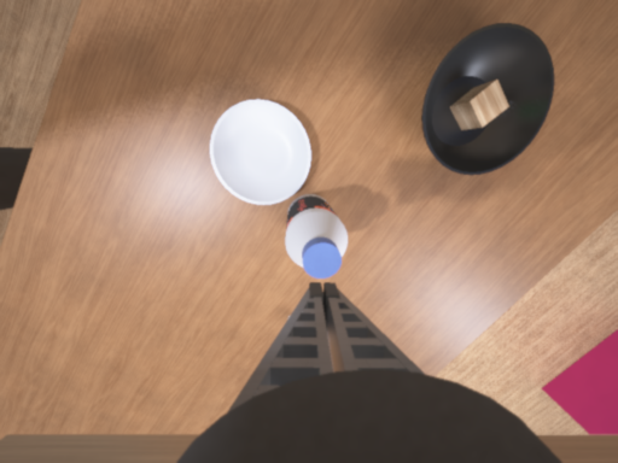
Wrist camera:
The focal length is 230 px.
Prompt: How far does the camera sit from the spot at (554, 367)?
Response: 1.352 metres

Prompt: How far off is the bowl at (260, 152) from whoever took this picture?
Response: 0.259 metres

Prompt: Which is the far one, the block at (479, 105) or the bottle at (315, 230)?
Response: the block

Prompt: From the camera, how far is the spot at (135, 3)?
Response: 0.212 metres

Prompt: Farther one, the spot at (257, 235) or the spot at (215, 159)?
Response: the spot at (257, 235)

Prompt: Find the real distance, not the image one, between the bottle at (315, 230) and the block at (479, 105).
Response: 0.217 metres

